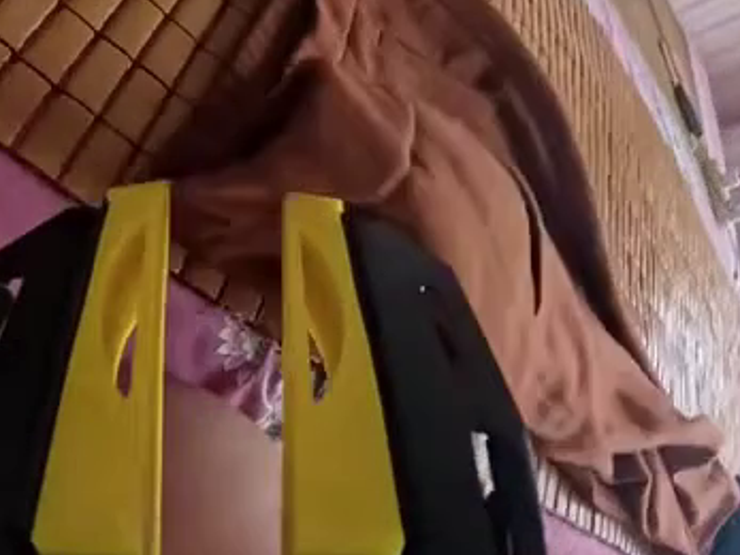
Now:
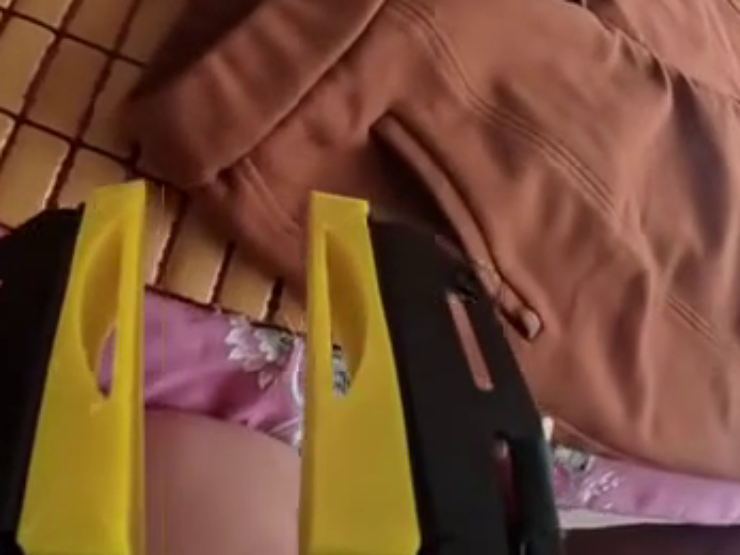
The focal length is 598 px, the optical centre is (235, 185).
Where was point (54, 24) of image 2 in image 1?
[132, 55]
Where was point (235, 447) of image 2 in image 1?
[219, 420]
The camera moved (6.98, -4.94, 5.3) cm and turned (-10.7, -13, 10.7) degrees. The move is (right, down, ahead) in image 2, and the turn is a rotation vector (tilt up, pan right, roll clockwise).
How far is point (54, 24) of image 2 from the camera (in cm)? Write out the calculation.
Match in image 1: (132, 55)
Lens distortion: too large to triangulate
Depth ≈ 22.8 cm
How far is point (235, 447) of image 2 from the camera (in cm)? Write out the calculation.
Match in image 1: (219, 420)
Lens distortion: too large to triangulate
Depth ≈ 22.0 cm
